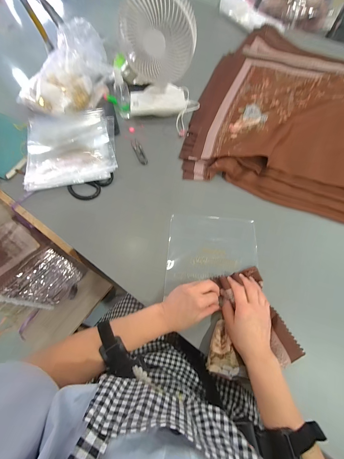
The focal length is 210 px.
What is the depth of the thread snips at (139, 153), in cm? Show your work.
Opposite edges: (133, 139), (145, 165)
Physical size ≈ 8.1 cm
Size in pixels = √((145 − 133)² + (165 − 139)²) = 29 px
Distance = focal length × physical size ÷ size in pixels = 210 × 8.1 ÷ 29 = 58.7 cm
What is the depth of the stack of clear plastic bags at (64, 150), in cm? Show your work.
Opposite edges: (27, 150), (115, 150)
Physical size ≈ 23.9 cm
Size in pixels = 115 − 27 = 88 px
Distance = focal length × physical size ÷ size in pixels = 210 × 23.9 ÷ 88 = 57.0 cm
